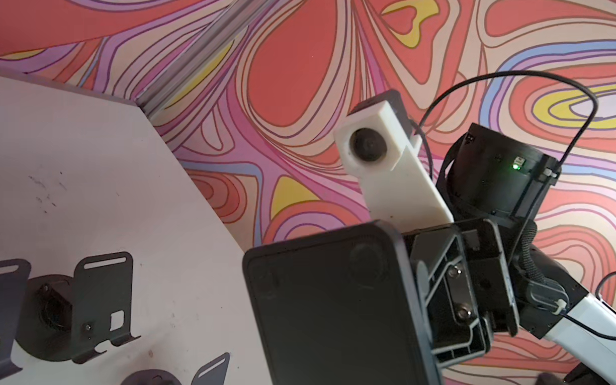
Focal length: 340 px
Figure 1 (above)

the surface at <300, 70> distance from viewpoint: 71 centimetres.
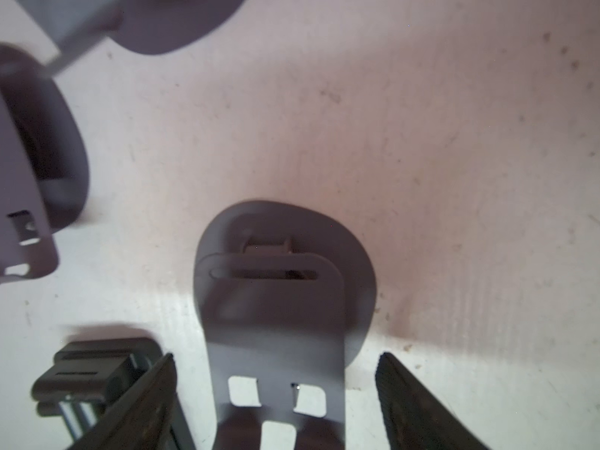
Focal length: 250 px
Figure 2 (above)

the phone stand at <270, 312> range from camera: 10 centimetres.
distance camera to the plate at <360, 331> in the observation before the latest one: 11 centimetres.
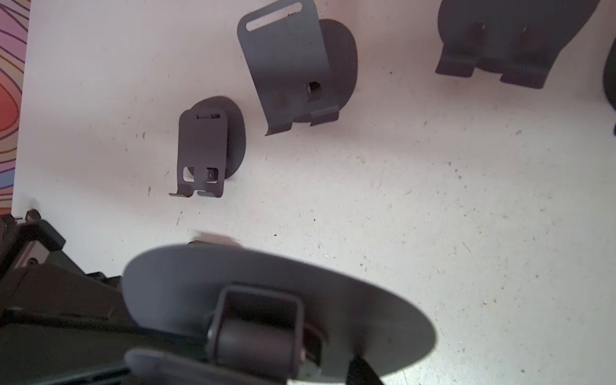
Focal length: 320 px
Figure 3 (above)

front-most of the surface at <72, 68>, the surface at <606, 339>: The surface at <606, 339>.
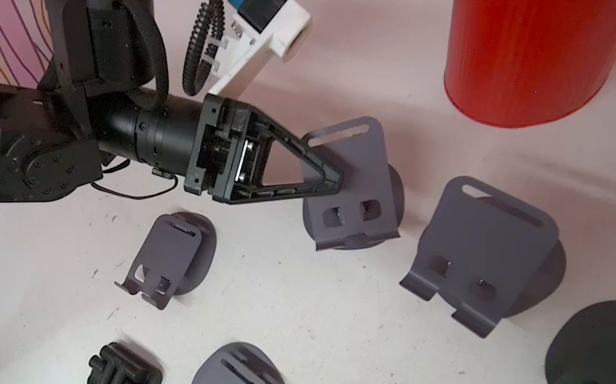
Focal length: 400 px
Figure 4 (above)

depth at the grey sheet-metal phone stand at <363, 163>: 31 centimetres.
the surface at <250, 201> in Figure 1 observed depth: 76 centimetres.
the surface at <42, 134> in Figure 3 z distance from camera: 45 centimetres.
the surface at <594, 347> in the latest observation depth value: 25 centimetres.
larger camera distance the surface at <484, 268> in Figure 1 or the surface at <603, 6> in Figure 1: The surface at <603, 6> in Figure 1.
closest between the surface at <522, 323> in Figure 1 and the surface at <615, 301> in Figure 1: The surface at <522, 323> in Figure 1.
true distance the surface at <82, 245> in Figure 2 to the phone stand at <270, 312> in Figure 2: 11 centimetres.
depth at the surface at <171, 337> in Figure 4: 35 centimetres.
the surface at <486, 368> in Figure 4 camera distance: 30 centimetres.
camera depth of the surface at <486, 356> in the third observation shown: 26 centimetres.
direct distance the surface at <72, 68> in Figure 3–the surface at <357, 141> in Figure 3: 43 centimetres.
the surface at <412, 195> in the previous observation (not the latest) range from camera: 27 centimetres.
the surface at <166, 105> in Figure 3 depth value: 36 centimetres.
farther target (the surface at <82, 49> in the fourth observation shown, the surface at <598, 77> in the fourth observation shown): The surface at <598, 77> in the fourth observation shown.
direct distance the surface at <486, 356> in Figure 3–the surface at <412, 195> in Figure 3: 12 centimetres.
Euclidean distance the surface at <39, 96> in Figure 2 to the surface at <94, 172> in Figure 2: 4 centimetres.
